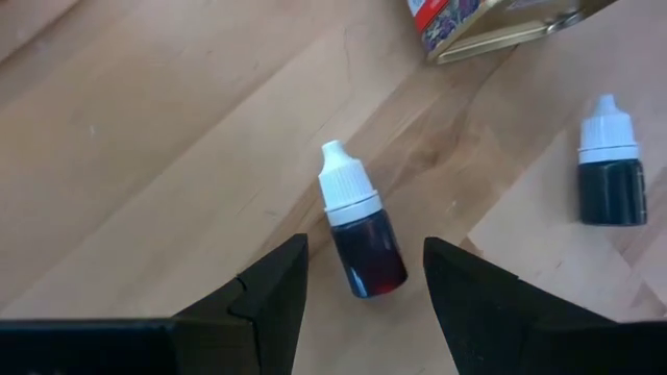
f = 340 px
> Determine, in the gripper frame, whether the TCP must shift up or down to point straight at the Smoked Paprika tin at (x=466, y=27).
Up.
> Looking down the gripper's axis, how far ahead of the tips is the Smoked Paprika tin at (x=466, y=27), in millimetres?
9 mm.
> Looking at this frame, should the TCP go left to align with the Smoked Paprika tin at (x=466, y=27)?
No.
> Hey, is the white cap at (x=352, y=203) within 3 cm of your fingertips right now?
Yes.
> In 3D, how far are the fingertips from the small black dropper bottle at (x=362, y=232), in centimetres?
1.1 cm.
